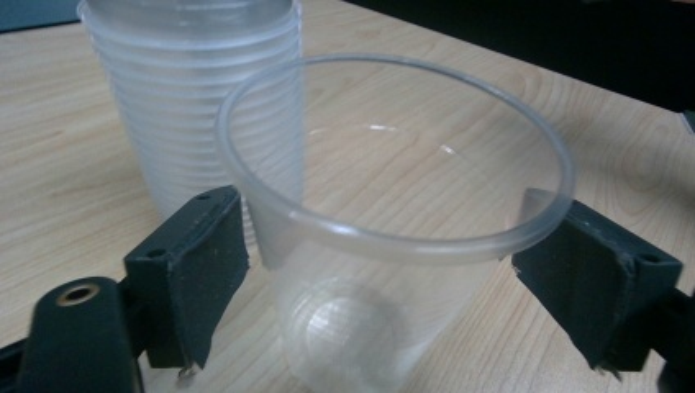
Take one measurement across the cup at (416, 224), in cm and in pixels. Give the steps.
True size ~ 7.5 cm
Edge pixels: (361, 55), (448, 321)
Size in the image = sqrt((448 - 361)**2 + (321 - 55)**2) = 280 px
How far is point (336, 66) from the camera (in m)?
0.102
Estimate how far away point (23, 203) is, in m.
0.170
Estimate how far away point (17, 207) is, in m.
0.168
